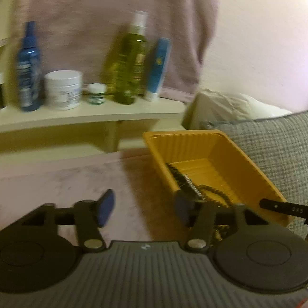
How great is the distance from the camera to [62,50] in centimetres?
23.6

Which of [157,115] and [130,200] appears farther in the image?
[157,115]

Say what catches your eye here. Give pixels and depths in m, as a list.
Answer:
- green spray bottle [130, 64]: 0.281 m
- blue bottle [28, 68]: 0.193 m
- shelf [67, 118]: 0.252 m
- white jar [63, 88]: 0.238 m
- blue tube [158, 68]: 0.327 m

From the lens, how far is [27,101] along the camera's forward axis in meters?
0.224

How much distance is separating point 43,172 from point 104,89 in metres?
0.186

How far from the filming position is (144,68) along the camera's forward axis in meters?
0.336

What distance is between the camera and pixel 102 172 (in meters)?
0.305

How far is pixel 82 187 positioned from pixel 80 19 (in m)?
0.286

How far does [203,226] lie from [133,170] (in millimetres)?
264

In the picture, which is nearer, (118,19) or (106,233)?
(106,233)

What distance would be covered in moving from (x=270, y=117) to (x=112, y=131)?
1.534ft

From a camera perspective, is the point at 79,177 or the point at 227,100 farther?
the point at 227,100

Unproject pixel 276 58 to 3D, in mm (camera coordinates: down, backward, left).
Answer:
(-429, -573, -564)

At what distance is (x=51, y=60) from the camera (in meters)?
0.237

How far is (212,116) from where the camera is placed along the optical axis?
494 millimetres

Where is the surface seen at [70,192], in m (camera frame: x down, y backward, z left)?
(0.061, -0.255, 0.132)

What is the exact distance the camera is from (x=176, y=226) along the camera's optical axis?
255mm

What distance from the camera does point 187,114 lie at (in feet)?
1.794
